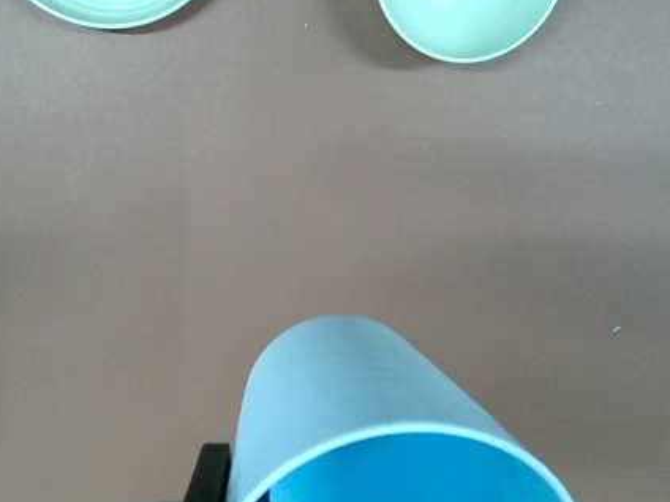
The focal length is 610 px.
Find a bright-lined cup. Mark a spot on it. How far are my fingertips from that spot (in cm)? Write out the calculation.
Where the fingertips would meet: pixel (233, 501), depth ≈ 16.4 cm
Bright-lined cup: pixel (356, 433), depth ≈ 11.7 cm
Ahead = object depth − fingertip depth = 11.7 − 16.4 = -4.7 cm
Right of the fingertips ≈ 2.6 cm
Down from the fingertips ≈ -3.1 cm
Straight-line distance = √(ahead² + right² + down²) = √((-4.7)² + 2.6² + (-3.1)²) = 6.2 cm
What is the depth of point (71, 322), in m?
0.548
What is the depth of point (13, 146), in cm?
50.5
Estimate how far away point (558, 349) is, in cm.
55.4
